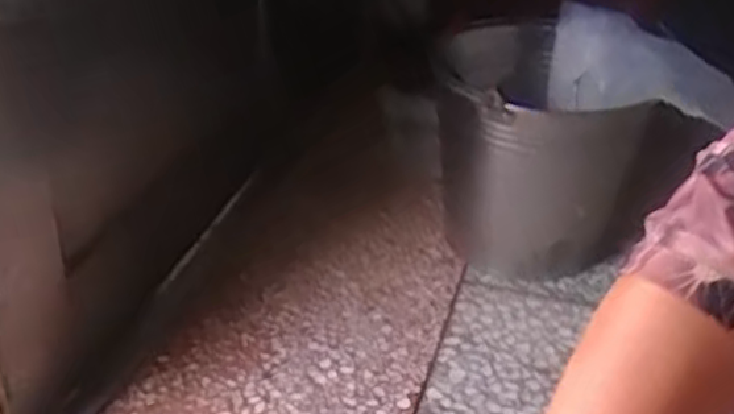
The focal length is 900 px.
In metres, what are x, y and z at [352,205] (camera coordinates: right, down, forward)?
(-0.024, -0.003, 1.500)

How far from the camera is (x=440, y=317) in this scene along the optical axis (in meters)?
1.214

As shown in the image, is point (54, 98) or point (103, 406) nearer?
point (103, 406)

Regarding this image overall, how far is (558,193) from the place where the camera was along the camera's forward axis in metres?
1.177

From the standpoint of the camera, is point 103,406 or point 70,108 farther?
point 70,108

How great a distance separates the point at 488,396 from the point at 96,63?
779mm

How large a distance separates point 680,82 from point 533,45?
0.246 m

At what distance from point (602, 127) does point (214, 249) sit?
1.999ft

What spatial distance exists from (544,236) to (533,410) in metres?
0.260

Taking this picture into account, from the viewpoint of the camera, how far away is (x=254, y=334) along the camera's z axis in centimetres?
115.3

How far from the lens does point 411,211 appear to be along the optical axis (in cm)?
145.5

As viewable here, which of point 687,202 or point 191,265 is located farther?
point 191,265

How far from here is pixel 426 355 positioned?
1.155 meters

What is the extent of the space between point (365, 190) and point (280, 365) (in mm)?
468

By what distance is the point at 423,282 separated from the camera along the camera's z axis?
4.184 ft

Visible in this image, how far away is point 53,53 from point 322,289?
506mm

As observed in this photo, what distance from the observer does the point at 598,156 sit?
116.1 cm

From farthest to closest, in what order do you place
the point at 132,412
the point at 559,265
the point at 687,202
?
the point at 559,265 > the point at 132,412 > the point at 687,202

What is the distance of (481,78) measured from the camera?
1337 millimetres

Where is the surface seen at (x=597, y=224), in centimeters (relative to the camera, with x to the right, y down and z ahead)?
(30.9, 2.4, 121.5)

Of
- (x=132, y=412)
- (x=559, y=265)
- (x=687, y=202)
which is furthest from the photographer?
(x=559, y=265)

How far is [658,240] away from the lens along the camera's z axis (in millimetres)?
392

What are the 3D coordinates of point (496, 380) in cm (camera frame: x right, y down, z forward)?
(16.0, 21.5, 111.5)
